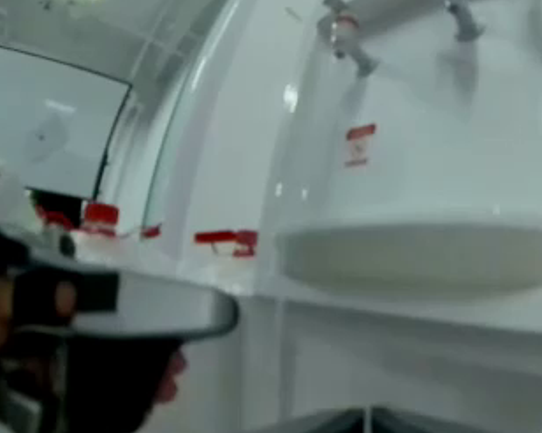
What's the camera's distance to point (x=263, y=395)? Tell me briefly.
Close to 25.0 centimetres.

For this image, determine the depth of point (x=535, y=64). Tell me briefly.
It's roughly 12.1 centimetres from the lens.

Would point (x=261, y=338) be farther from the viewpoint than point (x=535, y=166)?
yes

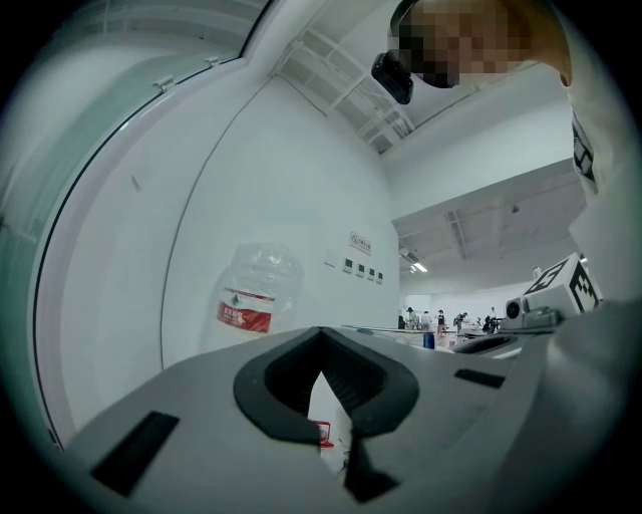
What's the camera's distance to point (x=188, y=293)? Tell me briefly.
Close to 44.0 centimetres.

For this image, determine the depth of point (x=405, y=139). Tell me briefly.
It's roughly 167.9 centimetres from the lens.

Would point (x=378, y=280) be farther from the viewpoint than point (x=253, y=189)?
yes

